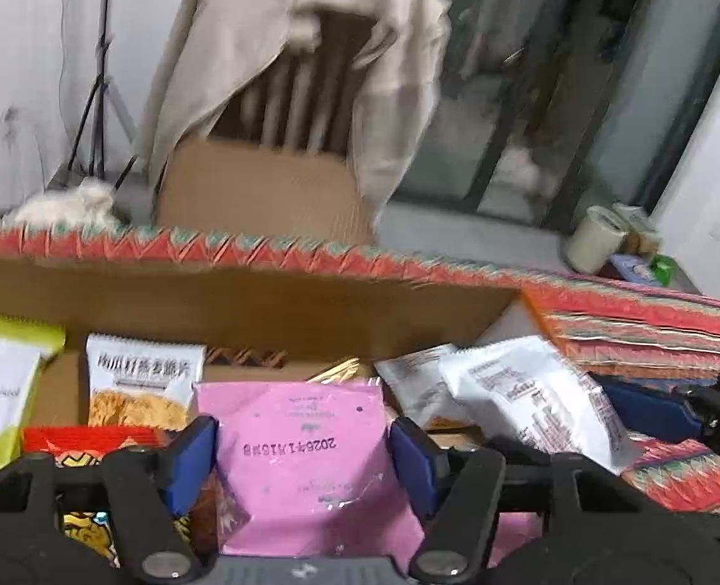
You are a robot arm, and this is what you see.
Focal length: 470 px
[request] The spot at (x=523, y=242) is less than 4m from camera, true? Answer in JSON.
[reply] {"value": true}
[request] How far off is the spot at (x=693, y=253) from whoever took this picture? Answer in meters. Answer in JSON.
[reply] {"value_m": 2.08}
[request] which is deeper the spot at (x=302, y=170) or the spot at (x=244, y=30)
Answer in JSON.
[reply] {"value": "spot at (x=302, y=170)"}
[request] distance from camera to the spot at (x=377, y=169)? Answer in meters. Answer in JSON.
[reply] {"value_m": 0.99}
[request] Camera-to-spot at (x=661, y=58) range? Answer in meters. Answer in JSON.
[reply] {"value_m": 1.68}
[request] Tell me the distance from the viewpoint to the spot at (x=622, y=254). Answer in meters. Answer in JSON.
[reply] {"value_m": 1.92}
